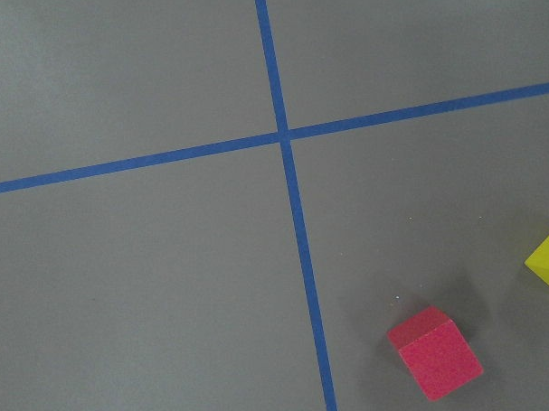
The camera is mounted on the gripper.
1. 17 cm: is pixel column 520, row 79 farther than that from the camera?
yep
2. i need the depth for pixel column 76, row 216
It's about 40.5 cm away.
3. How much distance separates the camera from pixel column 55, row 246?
About 40.6 cm.
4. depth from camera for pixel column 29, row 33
Close to 40.9 cm.
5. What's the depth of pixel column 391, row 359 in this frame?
The camera is 39.2 cm from pixel column 391, row 359.
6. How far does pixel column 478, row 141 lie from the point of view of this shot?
Depth: 39.0 cm.
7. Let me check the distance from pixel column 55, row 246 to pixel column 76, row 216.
About 3.6 cm.
